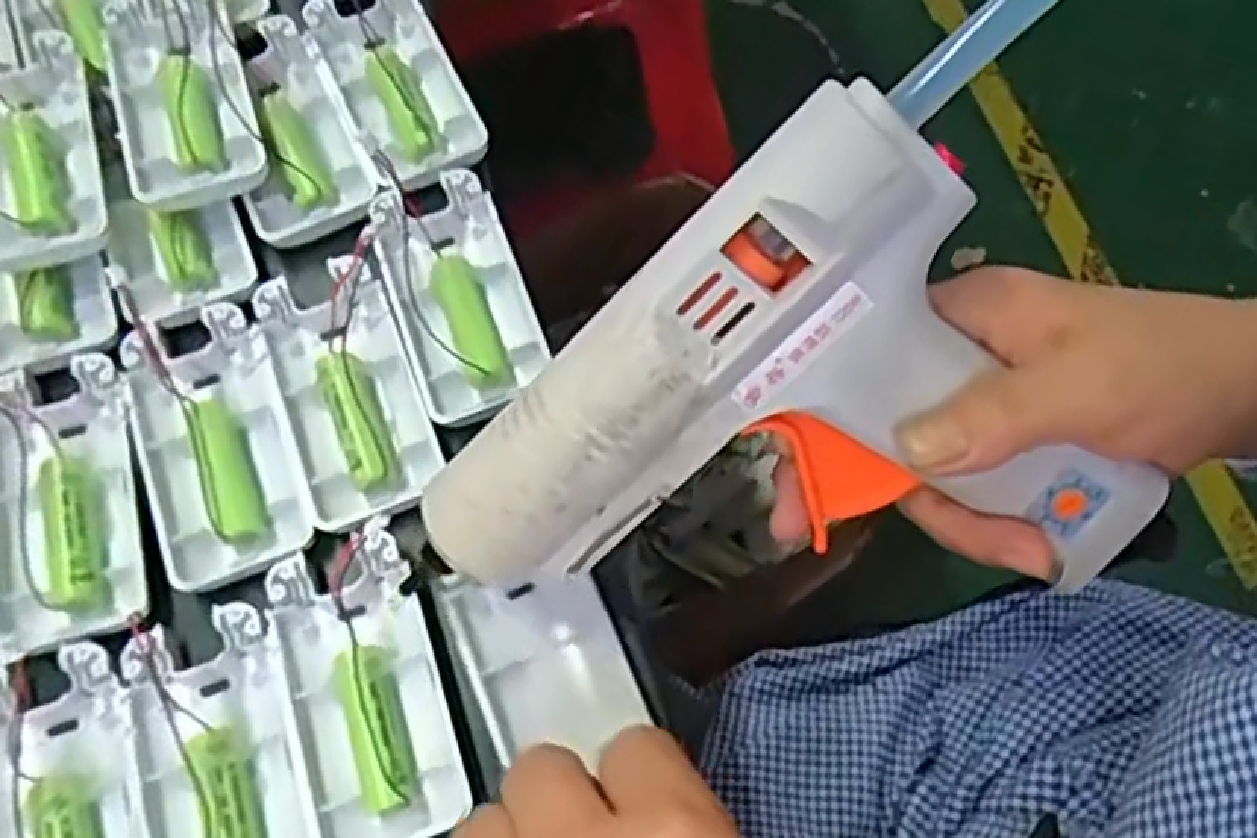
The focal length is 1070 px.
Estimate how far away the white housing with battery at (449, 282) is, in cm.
38.6
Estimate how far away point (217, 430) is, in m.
0.35
